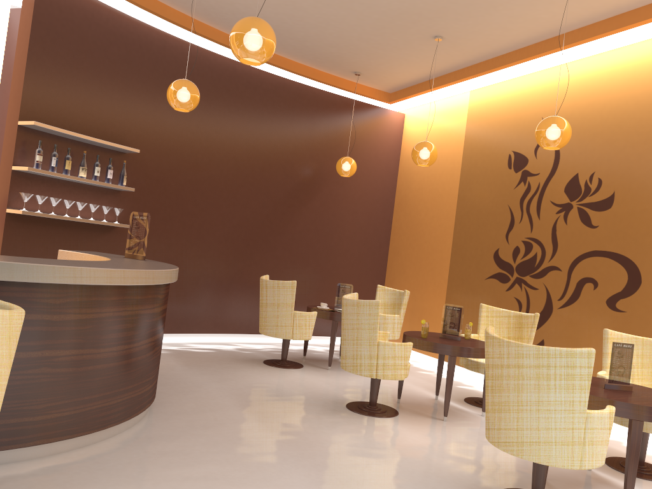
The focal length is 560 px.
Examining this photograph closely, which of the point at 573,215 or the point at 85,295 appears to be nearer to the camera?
the point at 85,295

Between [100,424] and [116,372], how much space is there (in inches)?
12.7

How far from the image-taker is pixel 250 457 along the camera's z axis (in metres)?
3.59

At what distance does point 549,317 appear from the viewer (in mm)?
6295

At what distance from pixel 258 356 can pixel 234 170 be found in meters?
2.55

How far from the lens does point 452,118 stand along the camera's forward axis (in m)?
8.18

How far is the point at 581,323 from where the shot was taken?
593 cm

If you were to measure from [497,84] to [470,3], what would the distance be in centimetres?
203

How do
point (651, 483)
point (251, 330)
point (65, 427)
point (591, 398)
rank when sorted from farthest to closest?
point (251, 330)
point (651, 483)
point (591, 398)
point (65, 427)

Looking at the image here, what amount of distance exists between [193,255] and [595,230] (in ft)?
15.7

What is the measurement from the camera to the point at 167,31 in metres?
7.06

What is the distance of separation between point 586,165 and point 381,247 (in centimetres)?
369

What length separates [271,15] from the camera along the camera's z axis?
21.3 feet

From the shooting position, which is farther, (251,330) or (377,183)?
(377,183)

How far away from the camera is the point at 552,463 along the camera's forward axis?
120 inches

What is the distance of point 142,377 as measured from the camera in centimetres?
387

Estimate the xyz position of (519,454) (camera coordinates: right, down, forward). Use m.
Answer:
(1.07, 1.17, 3.13)

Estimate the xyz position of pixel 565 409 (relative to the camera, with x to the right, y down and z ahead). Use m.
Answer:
(1.28, 0.88, 3.02)

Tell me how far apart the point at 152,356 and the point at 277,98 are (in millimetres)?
4985

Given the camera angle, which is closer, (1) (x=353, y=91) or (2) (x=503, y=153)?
(2) (x=503, y=153)

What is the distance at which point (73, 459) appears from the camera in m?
3.23

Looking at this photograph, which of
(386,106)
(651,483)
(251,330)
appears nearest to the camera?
(651,483)

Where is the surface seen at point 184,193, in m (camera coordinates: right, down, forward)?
(-1.81, -0.66, 7.24)
